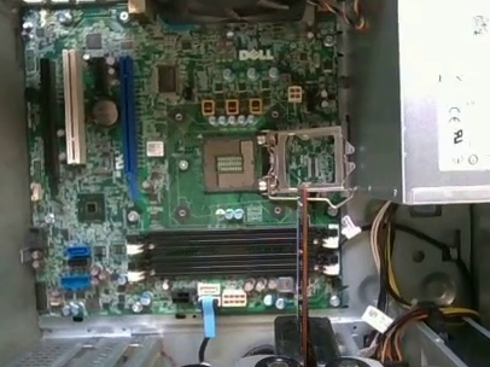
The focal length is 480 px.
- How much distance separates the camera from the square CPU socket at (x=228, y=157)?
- 0.375 metres
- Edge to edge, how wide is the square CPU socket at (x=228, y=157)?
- 0.041 metres
